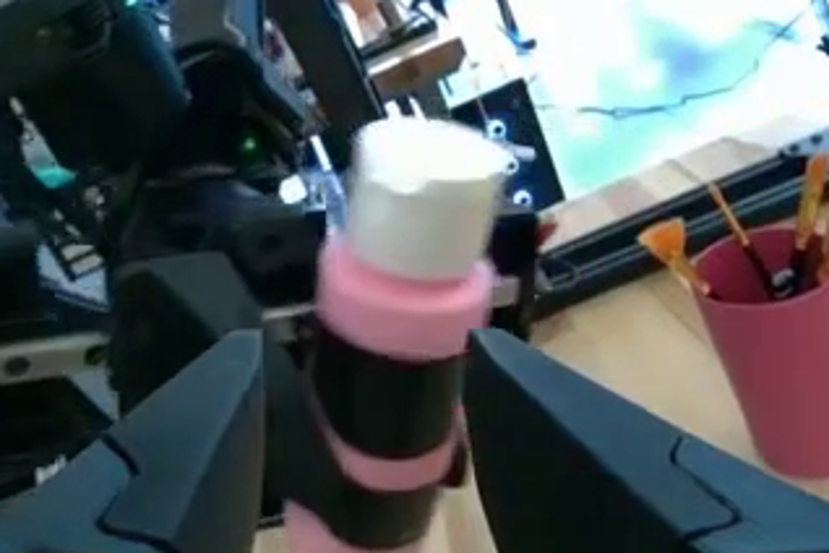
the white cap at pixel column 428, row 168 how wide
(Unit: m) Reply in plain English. In reality, the white cap at pixel column 428, row 168 is 0.026 m wide.
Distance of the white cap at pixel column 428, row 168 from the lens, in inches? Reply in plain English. The depth of the white cap at pixel column 428, row 168 is 5.8 in.
